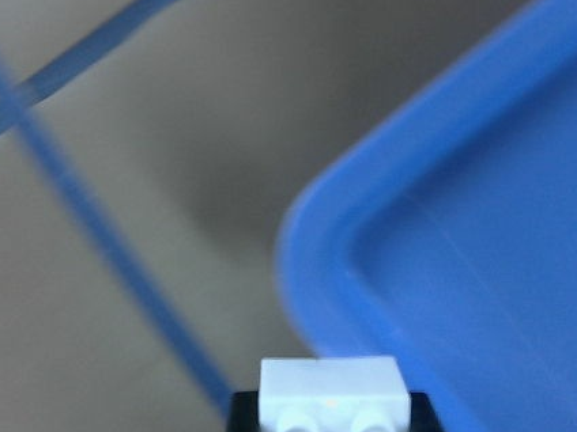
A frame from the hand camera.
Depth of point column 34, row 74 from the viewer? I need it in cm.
around 23.4 centimeters

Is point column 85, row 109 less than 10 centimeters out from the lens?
no

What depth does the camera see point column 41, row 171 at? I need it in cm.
around 23.7 centimeters

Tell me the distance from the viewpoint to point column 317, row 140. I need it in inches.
around 9.1 inches

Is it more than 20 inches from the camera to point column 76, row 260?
no

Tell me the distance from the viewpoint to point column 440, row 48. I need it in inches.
around 9.0 inches

